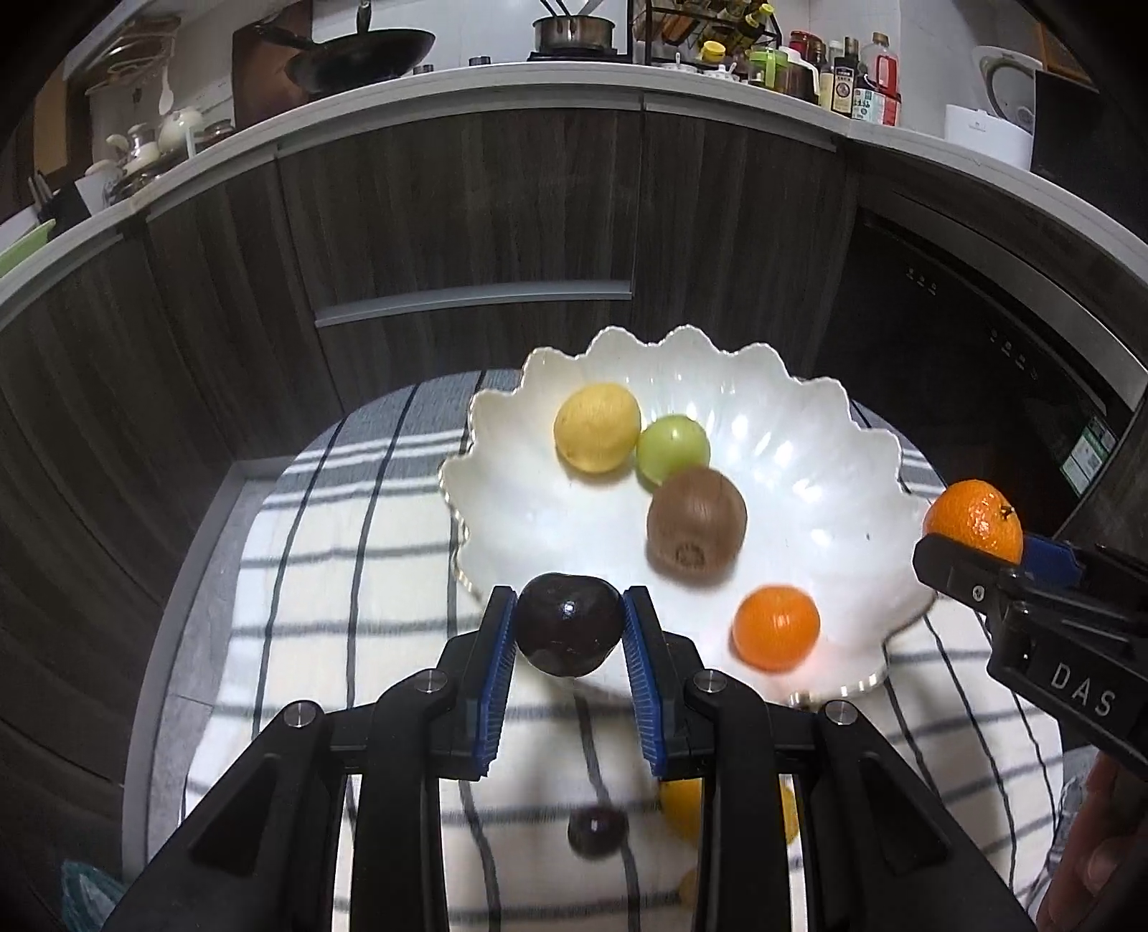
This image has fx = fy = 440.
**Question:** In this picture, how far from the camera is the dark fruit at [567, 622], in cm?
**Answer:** Seen from the camera, the dark fruit at [567, 622] lies at a depth of 10.5 cm.

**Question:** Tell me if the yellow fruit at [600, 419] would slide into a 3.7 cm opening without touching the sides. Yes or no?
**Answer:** no

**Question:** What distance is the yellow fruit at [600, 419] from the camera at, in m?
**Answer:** The yellow fruit at [600, 419] sits 0.267 m from the camera.

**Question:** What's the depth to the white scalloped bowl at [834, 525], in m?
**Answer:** The estimated depth of the white scalloped bowl at [834, 525] from the camera is 0.256 m.

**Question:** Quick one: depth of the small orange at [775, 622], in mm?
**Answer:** From the viewpoint of this photo, the small orange at [775, 622] is 185 mm away.

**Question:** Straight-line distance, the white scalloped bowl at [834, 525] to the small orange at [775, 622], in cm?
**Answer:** The estimated distance from the small orange at [775, 622] to the white scalloped bowl at [834, 525] is 11.4 cm.

